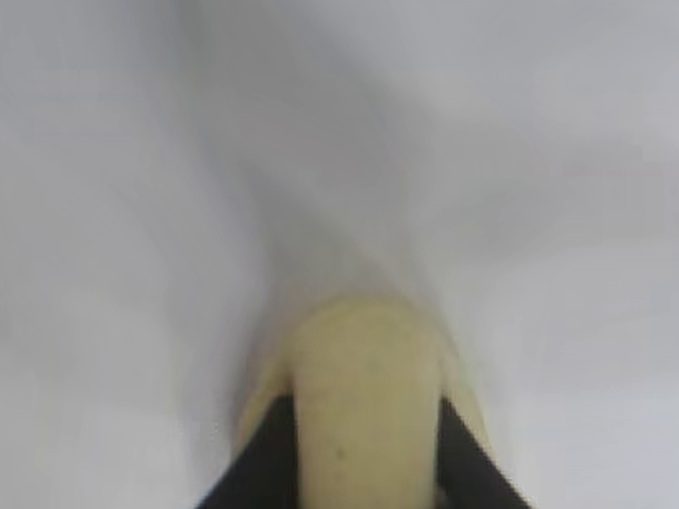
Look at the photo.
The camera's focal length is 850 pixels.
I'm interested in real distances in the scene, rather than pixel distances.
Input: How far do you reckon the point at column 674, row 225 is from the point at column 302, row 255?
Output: ~6 centimetres
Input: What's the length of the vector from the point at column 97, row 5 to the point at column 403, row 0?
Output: ~5 centimetres
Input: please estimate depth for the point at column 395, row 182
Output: ~13 centimetres
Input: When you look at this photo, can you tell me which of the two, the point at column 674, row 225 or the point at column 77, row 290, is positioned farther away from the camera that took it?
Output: The point at column 77, row 290
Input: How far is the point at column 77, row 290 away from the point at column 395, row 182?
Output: ~6 centimetres
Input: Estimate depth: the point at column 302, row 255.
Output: ~14 centimetres
